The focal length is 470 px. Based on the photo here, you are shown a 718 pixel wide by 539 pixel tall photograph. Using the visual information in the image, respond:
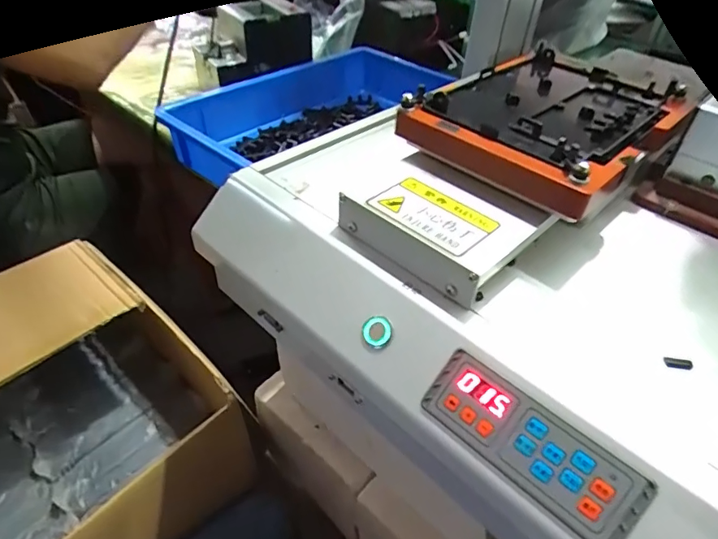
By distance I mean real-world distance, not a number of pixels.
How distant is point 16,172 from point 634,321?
1.024 meters

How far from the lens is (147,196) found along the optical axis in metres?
0.943

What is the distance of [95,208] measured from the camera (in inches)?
39.65

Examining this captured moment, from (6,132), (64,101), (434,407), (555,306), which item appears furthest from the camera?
(64,101)

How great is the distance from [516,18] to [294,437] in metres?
0.618

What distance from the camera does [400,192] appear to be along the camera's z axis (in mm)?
341

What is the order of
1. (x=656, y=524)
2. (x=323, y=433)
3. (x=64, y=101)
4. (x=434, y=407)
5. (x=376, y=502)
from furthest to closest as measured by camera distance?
(x=64, y=101), (x=323, y=433), (x=376, y=502), (x=434, y=407), (x=656, y=524)

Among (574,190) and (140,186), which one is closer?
(574,190)

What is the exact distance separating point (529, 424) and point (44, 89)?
1.078 metres

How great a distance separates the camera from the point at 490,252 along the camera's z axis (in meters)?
0.295

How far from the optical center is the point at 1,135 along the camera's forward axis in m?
0.833

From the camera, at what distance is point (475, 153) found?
343mm

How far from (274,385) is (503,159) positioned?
46.0 centimetres

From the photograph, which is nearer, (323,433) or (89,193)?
(323,433)

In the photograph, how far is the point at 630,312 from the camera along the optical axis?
30.6cm

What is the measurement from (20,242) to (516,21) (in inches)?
35.06

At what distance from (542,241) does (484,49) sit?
14.67 inches

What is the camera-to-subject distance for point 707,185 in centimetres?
37.6

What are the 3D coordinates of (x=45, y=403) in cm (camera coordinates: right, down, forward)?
(-47.0, 20.1, 70.8)

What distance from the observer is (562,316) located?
0.987ft

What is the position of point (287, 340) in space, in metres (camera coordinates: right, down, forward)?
(-0.061, 0.061, 0.409)

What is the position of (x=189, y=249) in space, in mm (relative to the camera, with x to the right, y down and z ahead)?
(-404, -47, 1128)

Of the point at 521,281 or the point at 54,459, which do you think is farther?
the point at 54,459
